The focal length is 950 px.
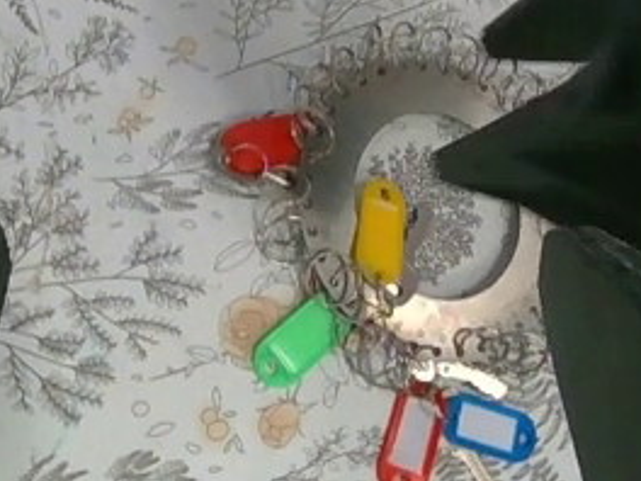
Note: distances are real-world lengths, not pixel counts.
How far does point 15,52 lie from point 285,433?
188 millimetres

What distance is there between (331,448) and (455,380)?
6.5cm

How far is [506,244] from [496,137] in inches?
6.74

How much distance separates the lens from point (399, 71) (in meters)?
0.434

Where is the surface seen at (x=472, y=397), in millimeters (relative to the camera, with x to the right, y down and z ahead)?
(66, 67, 424)

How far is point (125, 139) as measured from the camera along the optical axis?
382 mm

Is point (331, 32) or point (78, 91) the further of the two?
point (331, 32)

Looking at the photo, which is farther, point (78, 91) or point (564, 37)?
point (78, 91)

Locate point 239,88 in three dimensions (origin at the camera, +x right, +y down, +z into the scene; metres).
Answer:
(-0.035, -0.066, 0.405)

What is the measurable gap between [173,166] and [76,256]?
0.054 m

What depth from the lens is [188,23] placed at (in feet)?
1.311

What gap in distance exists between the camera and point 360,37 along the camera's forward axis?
432 millimetres

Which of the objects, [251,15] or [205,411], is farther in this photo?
[251,15]

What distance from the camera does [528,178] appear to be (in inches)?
11.41

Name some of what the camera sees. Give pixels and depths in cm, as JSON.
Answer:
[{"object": "keys", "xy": [379, 224], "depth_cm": 41.0}]

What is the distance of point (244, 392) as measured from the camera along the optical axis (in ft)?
1.270

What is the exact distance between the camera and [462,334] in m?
0.429

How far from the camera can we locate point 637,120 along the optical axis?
24.5 cm
